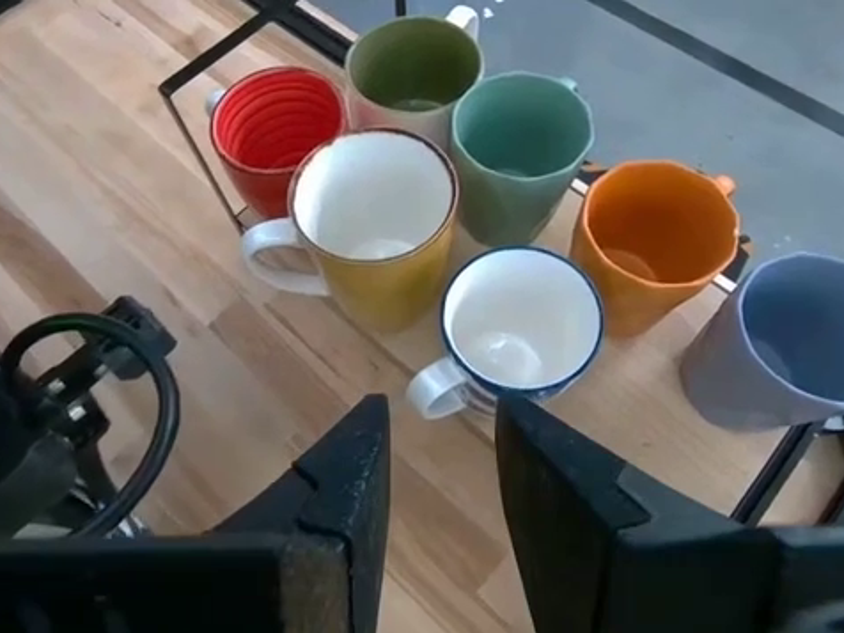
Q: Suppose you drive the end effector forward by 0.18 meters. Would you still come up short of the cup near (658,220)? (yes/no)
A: yes
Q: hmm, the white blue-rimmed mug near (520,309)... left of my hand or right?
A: To bring the tool in line with the white blue-rimmed mug near (520,309), nudge it right.
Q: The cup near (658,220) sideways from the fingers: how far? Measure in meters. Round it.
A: The arm's lateral step to align the jaws with the cup near (658,220) is 0.16 meters right.
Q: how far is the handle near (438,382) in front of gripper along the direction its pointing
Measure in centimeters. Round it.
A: Only counting the approach direction, the handle near (438,382) is forward of the fingertip plane by 17 centimeters.
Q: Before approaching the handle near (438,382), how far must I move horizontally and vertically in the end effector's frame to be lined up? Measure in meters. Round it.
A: In the gripper's own frame, pointing the fingers straight at the handle near (438,382) calls for a shift of 0.01 meters right and 0.08 meters down.
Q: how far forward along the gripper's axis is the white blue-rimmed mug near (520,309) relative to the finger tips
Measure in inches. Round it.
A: The white blue-rimmed mug near (520,309) lies ahead of the gripper tips, along the gripper axis, by 9 inches.
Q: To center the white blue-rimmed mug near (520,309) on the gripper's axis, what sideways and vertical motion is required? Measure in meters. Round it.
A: The sideways and vertical offset from the gripper's axis to the white blue-rimmed mug near (520,309) is 0.07 meters right and 0.06 meters down.
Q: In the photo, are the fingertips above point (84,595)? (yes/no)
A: Yes.
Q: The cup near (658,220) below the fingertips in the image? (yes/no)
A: No.
